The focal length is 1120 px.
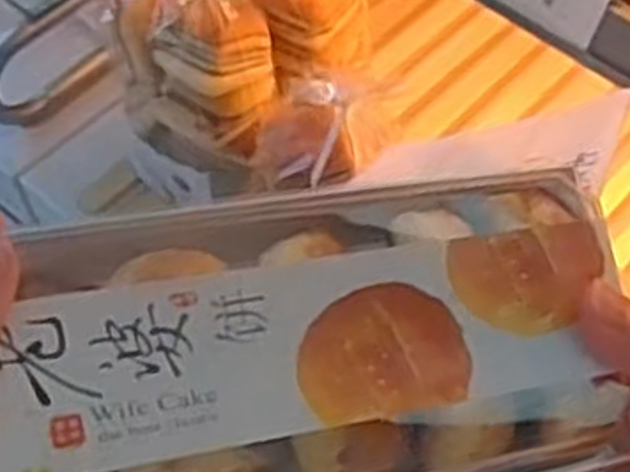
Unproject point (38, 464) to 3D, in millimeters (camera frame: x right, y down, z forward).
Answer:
(-58, 48, 249)

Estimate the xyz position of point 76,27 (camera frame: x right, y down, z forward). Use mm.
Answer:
(-200, -178, 984)

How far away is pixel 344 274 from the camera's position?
0.271 meters

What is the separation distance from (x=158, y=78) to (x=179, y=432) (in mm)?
545

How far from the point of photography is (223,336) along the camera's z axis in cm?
26.3

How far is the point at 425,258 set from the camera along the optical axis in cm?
27.4

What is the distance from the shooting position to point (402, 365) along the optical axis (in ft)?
0.880

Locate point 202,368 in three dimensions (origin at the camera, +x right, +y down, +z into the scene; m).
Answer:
(-0.025, 0.030, 0.261)

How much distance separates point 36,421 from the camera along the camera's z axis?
0.826ft

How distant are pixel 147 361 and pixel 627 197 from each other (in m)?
0.731

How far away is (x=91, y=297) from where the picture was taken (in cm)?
26.0

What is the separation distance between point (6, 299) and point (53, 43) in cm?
76.8

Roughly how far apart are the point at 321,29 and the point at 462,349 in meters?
0.541

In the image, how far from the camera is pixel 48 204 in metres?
1.007

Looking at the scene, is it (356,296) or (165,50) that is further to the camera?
(165,50)

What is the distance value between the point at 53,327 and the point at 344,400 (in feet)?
0.219

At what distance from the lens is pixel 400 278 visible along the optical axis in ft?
0.895

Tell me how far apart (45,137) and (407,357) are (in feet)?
2.550

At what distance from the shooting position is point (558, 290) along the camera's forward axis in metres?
0.276
